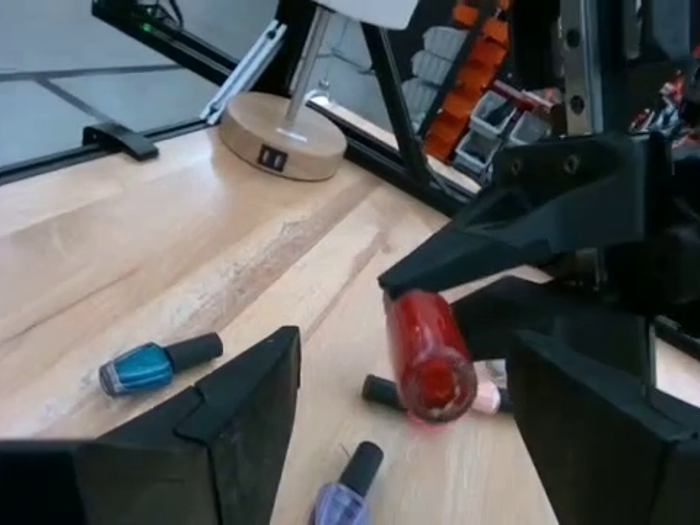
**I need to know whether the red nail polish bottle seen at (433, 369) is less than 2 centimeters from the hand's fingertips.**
Yes.

